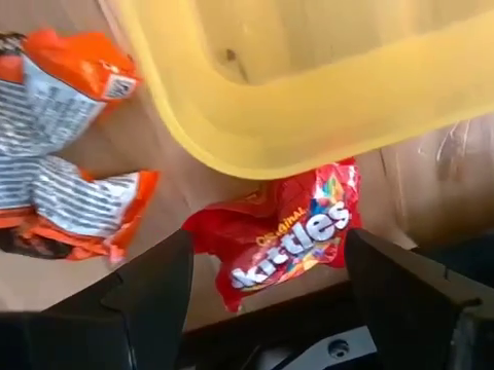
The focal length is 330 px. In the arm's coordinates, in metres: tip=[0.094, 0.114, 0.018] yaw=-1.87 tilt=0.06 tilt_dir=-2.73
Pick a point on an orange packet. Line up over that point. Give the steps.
Orange packet: at (37, 139)
Where the gripper would land: (275, 241)
Error right in the picture ~ -0.076 m
Error up in the picture ~ 0.032 m
Picture right, in the arm's axes = (cos(yaw), sin(yaw)) = (cos(-1.87), sin(-1.87)) = (-0.295, -0.956)
Picture up, in the arm's axes = (-sin(yaw), cos(yaw)) = (0.956, -0.295)
Move = error right * picture right + error up * picture up = -0.076 * (-0.295, -0.956) + 0.032 * (0.956, -0.295) = (0.053, 0.063) m
New position = tip + move = (0.094, 0.114) + (0.053, 0.063) = (0.147, 0.177) m
Length of the move = sqrt(0.053**2 + 0.063**2) = 0.082 m
Lined up already (within 0.02 m)? 0.082 >= 0.02, so no
